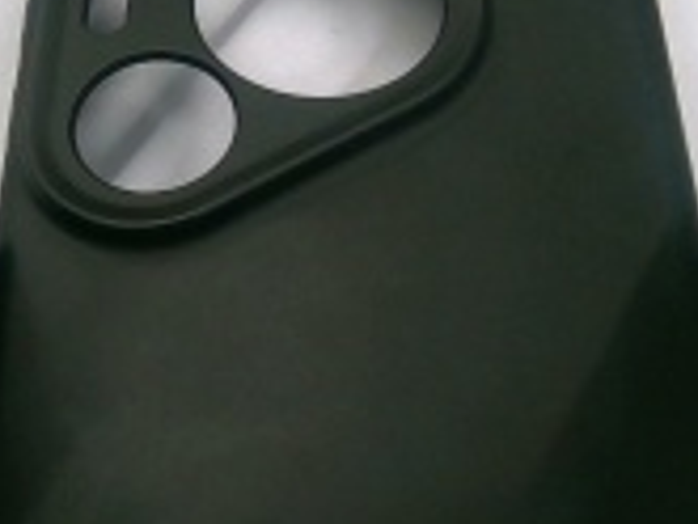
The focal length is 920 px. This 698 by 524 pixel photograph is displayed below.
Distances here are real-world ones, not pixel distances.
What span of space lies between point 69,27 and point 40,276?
0.092 feet

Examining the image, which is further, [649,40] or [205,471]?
[649,40]

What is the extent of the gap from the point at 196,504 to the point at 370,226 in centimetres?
3.0

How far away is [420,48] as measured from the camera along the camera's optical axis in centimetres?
11.2

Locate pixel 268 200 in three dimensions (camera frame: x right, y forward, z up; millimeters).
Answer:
(-8, 88, 6)

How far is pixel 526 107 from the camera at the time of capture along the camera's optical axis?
0.316 feet

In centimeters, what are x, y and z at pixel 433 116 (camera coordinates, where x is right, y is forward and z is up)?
(0.8, 9.4, 1.5)

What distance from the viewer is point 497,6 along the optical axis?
0.10 m

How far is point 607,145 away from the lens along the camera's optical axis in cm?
9.5

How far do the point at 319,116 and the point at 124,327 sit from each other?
0.093ft

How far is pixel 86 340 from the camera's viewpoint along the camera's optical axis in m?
0.08

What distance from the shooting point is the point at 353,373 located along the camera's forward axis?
0.08m

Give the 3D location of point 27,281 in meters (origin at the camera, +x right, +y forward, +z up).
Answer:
(-0.031, 0.084, -0.002)

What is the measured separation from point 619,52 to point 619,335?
32 millimetres

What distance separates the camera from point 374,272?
0.09 metres

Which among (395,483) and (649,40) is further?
(649,40)

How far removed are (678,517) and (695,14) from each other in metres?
0.07

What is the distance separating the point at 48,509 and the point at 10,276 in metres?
0.02

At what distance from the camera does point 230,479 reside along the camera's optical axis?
0.08 meters

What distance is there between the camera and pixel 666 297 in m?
0.09
